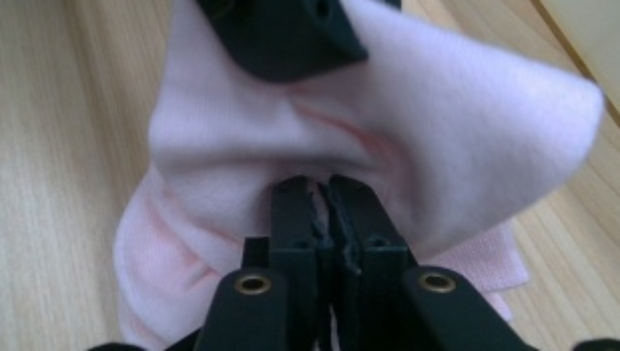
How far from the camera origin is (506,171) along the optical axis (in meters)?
0.07

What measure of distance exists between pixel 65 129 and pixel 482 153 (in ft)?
0.35

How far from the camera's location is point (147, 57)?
13.5 centimetres

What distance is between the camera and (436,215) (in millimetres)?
82

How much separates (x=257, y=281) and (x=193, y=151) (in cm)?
3.4

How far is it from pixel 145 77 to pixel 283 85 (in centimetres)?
7.0

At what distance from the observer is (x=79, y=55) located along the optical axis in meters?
0.13

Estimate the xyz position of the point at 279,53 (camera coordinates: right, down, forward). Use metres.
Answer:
(-0.005, -0.020, 0.071)

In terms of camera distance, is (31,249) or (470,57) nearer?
(470,57)

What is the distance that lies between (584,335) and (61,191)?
0.495ft

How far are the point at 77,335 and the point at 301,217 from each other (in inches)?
2.57

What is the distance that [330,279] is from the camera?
2.92 inches

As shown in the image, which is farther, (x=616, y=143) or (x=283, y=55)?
(x=616, y=143)

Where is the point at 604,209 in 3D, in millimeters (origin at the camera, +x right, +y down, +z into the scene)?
(97, 11, 149)

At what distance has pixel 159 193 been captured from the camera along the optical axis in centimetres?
10.1

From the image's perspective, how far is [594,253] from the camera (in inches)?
5.55

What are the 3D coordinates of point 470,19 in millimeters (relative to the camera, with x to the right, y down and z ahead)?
(63, -61, 176)

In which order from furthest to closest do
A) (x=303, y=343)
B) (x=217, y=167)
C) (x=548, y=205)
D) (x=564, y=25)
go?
1. (x=564, y=25)
2. (x=548, y=205)
3. (x=217, y=167)
4. (x=303, y=343)

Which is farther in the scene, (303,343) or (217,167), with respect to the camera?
(217,167)

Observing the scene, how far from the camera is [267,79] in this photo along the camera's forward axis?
7.6cm

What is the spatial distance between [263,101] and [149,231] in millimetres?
45

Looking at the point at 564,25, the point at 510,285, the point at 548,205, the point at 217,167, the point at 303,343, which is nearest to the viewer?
the point at 303,343

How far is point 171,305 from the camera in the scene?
0.09m
